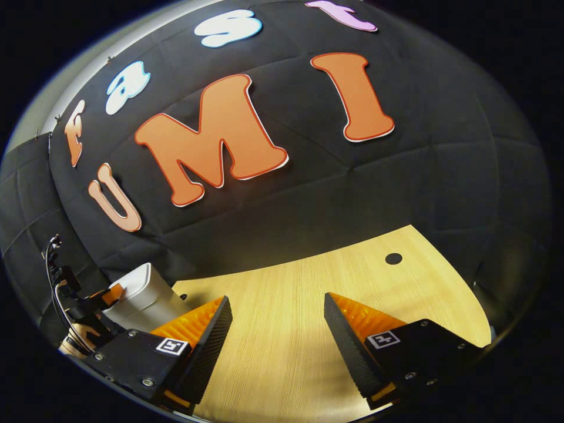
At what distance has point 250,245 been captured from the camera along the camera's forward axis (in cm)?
69.9

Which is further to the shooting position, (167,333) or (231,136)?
(231,136)

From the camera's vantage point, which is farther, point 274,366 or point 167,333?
point 274,366

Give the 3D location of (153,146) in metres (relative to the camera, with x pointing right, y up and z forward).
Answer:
(-0.425, 0.266, 0.520)

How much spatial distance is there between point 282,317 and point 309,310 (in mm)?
80

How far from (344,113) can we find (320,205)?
34.6 centimetres

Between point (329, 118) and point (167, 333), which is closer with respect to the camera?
point (167, 333)

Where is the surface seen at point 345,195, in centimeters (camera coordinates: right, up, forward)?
(20.8, 6.1, 60.9)

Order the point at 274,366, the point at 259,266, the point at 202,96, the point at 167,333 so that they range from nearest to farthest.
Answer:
the point at 167,333, the point at 274,366, the point at 202,96, the point at 259,266

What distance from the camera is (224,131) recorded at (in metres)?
0.51

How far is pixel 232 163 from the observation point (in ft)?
1.83

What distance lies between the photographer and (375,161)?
55.8 cm

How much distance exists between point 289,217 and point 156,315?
0.55 m

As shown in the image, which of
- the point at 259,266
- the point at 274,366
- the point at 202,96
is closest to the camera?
the point at 274,366

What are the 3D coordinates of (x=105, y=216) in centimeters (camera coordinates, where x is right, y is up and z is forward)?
(-80.5, 0.2, 61.1)

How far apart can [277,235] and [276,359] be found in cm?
45.7

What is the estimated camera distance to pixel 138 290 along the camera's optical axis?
377 millimetres

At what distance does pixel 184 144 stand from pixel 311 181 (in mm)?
420

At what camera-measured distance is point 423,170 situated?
556mm

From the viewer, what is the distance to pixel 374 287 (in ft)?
1.50

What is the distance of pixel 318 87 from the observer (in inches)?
18.13

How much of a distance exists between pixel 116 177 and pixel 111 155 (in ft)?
0.36

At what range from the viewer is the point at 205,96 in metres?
0.46
